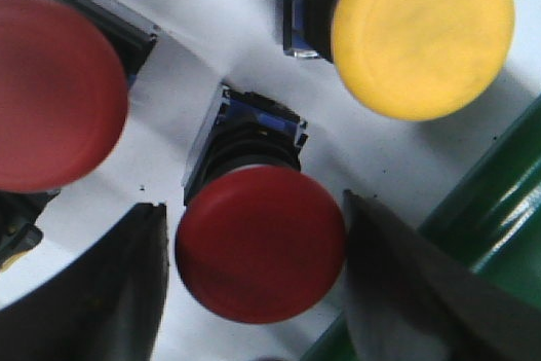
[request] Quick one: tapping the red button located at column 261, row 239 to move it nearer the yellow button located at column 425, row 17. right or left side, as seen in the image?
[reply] left
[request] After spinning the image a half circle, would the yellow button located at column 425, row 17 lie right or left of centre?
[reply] left
